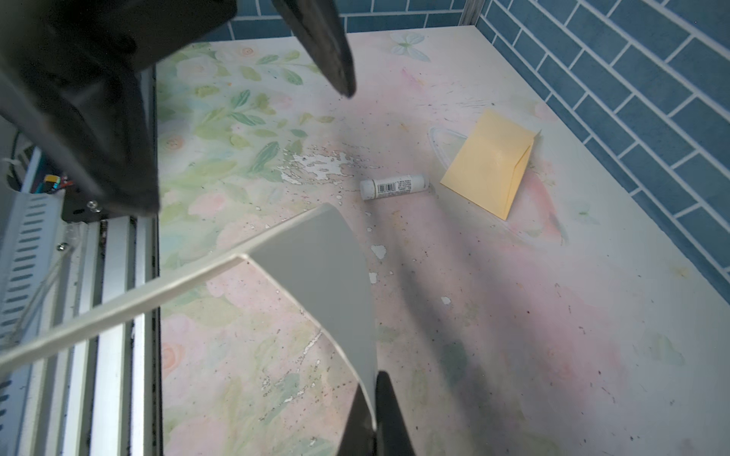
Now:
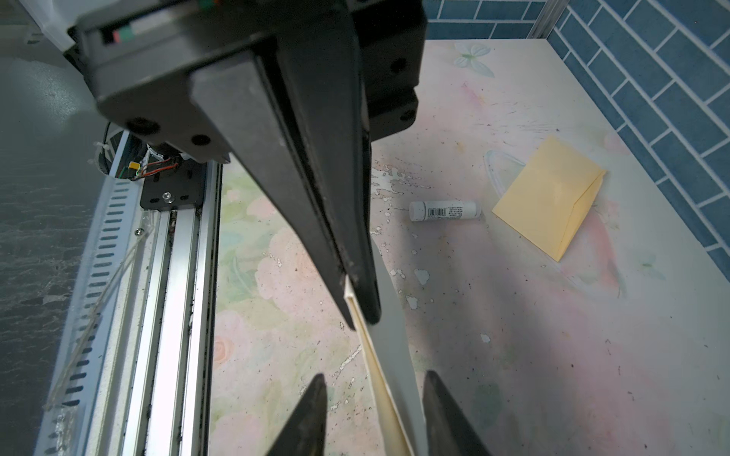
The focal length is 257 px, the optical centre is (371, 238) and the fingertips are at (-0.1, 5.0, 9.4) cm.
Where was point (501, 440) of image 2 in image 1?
[470, 392]
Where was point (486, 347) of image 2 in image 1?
[447, 308]
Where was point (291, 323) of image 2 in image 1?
[247, 317]
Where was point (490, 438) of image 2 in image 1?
[460, 392]
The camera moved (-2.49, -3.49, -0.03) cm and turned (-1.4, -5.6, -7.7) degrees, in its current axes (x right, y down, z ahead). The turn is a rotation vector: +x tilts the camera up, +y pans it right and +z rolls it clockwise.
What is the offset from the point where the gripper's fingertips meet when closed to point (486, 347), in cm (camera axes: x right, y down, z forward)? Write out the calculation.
Match in image 1: (447, 308)
Lens distortion: small, but non-square pixels can throw off triangulation
Estimated depth ≈ 30.6 cm
Right of the camera ≈ 13.7 cm
Down from the camera ≈ 12.1 cm
From the fingertips = (right, down, depth) − fingertips = (13.7, 12.1, 30.6) − (-0.1, 5.0, 9.4) = (13.8, 7.1, 21.2) cm
Between the fingers? no
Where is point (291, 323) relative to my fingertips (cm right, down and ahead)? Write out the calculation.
Match in image 1: (247, 317)
Lens distortion: small
Corrected for the turn = (247, 317) rotated by (1.4, 5.6, 7.7) degrees = (269, 292)
Disparity in y = 292 − 323 = -31 px
Pixels from centre = 292 − 238 = 54 px
Depth = (focal length × move down − pixels from centre × move ahead) ÷ disparity = (257 × (-3.49) − 54 × (-0.03)) ÷ (-31) = (-896.93 − (-1.62)) ÷ (-31) = -895.31 ÷ (-31) = 28.9 cm
Right of the camera ≈ -9.0 cm
Down from the camera ≈ 9.0 cm
From the fingertips = (right, down, depth) − fingertips = (-9.0, 9.0, 28.9) − (-0.1, 5.0, 9.4) = (-8.9, 4.0, 19.5) cm
Between the fingers? no
